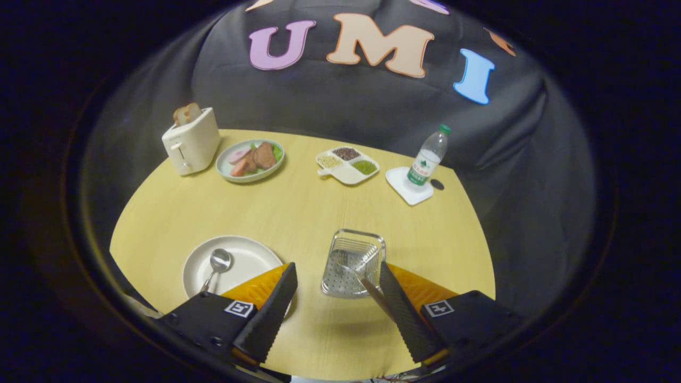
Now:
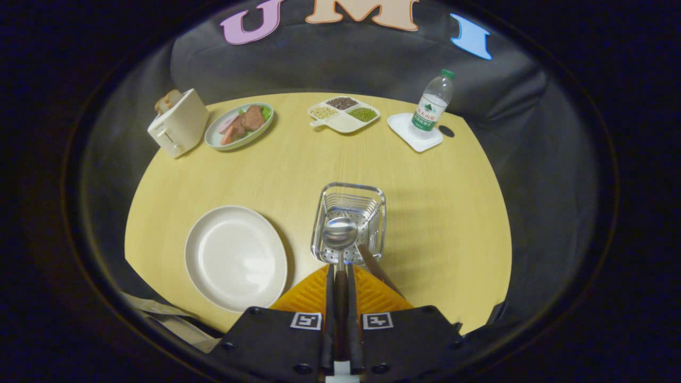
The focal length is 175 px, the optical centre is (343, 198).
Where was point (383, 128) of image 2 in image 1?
[381, 182]
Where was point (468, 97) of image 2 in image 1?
[461, 146]
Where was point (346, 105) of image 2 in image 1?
[350, 156]
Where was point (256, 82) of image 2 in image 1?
[270, 117]
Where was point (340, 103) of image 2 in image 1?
[345, 154]
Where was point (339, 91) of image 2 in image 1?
[345, 140]
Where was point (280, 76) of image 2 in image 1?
[293, 117]
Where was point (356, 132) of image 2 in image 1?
[357, 184]
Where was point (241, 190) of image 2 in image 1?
[247, 224]
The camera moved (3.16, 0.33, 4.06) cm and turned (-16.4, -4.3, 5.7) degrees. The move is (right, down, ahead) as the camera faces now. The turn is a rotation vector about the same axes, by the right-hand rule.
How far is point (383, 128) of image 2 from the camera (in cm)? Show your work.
In image 1: (381, 182)
Lens distortion: too large to triangulate
Estimated depth ≈ 40.5 cm
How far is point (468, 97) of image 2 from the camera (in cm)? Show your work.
In image 1: (461, 146)
Lens distortion: too large to triangulate
Estimated depth ≈ 39.3 cm
